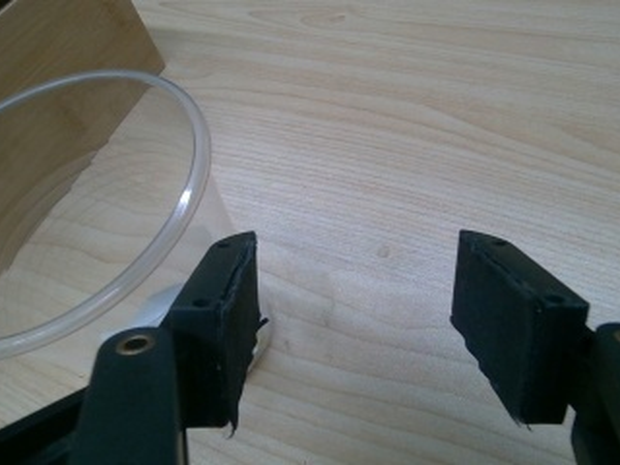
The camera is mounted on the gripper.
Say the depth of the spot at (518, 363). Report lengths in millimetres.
It's roughly 74 millimetres from the lens.
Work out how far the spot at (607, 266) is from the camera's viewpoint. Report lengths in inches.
Roughly 6.0 inches from the viewpoint.
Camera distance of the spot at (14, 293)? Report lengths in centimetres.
It's roughly 19.2 centimetres from the lens.
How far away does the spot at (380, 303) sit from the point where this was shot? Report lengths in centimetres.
Estimated at 15.9 centimetres.
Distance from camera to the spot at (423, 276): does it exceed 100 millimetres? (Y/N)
Y
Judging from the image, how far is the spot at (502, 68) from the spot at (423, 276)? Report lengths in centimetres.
approx 12.6 centimetres
